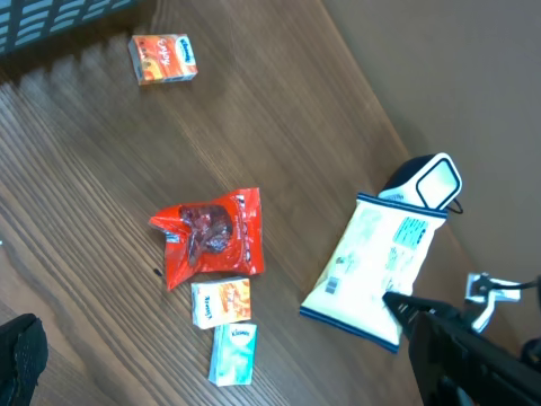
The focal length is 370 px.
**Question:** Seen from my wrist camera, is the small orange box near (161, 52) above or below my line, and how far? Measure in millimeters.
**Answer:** up by 43

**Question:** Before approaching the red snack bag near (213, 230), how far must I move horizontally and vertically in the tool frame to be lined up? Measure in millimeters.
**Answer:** left by 17, down by 143

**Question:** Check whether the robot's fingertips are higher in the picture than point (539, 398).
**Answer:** yes

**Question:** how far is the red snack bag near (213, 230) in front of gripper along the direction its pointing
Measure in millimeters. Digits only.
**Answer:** 298

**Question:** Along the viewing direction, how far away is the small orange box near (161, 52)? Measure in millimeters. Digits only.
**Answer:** 436

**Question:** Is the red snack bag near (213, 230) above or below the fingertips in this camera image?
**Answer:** above

